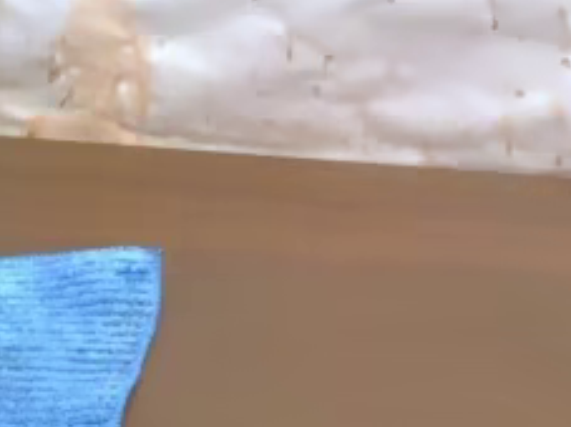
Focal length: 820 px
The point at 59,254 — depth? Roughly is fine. about 0.46 m
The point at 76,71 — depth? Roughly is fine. about 0.60 m
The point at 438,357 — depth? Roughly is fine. about 0.41 m
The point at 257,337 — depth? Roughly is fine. about 0.41 m
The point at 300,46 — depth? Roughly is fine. about 0.59 m
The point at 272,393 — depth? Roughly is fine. about 0.38 m
